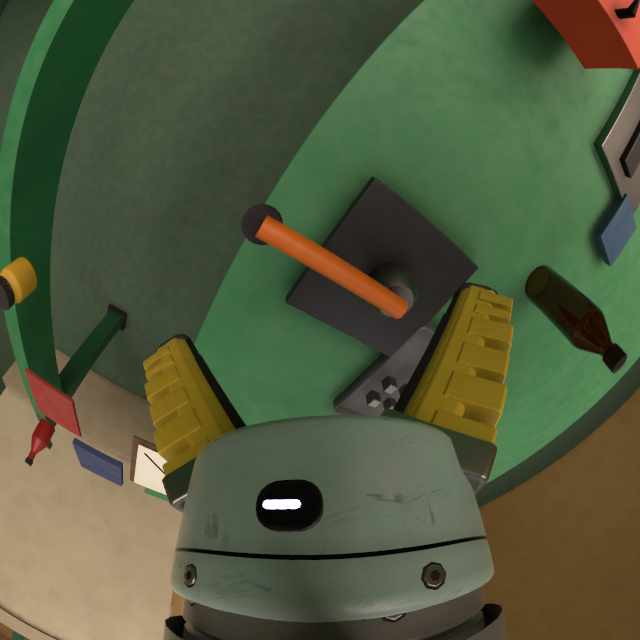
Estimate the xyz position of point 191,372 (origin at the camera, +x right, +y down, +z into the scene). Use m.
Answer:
(-0.045, 0.018, 0.089)

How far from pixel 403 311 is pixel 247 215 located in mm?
173

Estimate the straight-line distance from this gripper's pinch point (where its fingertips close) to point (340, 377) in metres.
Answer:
0.349

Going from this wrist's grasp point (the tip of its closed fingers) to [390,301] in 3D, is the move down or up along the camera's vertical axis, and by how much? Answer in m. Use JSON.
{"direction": "up", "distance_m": 0.025}

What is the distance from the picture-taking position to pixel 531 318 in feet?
1.308

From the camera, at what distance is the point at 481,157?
0.256 meters

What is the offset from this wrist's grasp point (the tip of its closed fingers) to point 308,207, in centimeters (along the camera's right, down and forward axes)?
(-1.4, -13.4, 17.8)

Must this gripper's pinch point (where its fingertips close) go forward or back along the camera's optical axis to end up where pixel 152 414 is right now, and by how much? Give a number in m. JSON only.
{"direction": "back", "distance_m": 0.044}

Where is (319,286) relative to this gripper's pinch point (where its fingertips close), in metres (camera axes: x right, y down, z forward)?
(-0.002, -0.047, 0.211)

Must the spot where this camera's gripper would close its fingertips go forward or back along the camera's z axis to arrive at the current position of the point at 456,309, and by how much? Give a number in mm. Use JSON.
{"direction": "back", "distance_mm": 28}

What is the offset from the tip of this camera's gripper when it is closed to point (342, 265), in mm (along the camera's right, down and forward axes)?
(19, -56, 126)

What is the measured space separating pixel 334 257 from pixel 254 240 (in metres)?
0.072

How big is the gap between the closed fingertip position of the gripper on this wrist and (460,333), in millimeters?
58

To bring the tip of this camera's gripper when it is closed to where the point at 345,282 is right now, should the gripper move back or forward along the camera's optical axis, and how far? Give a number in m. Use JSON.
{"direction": "forward", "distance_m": 0.132}

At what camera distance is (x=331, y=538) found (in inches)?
1.10

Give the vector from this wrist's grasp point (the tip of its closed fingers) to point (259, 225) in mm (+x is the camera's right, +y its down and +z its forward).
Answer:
(-53, -89, 108)

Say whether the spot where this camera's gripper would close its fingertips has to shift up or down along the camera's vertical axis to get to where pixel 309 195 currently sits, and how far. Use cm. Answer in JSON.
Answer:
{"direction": "up", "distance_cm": 14.5}

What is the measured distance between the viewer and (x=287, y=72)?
0.762m

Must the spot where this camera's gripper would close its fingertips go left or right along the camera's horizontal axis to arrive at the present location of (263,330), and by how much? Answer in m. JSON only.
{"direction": "left", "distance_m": 0.082}

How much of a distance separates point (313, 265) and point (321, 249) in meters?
0.016
